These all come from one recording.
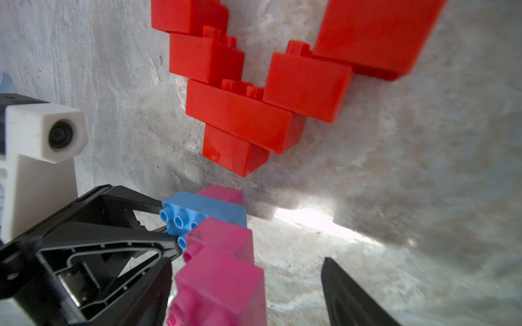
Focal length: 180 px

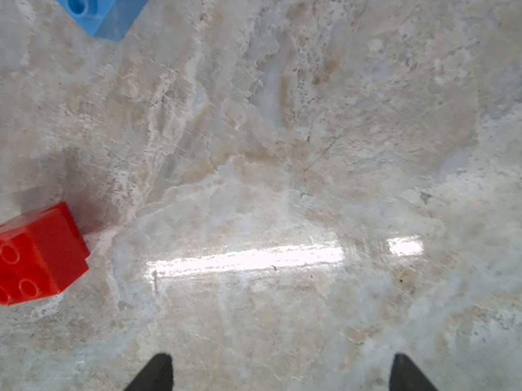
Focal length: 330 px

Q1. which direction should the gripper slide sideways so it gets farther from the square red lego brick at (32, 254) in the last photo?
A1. right

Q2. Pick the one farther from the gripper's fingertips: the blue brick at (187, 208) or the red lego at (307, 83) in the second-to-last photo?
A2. the red lego

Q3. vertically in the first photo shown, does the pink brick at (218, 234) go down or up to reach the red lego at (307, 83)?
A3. up

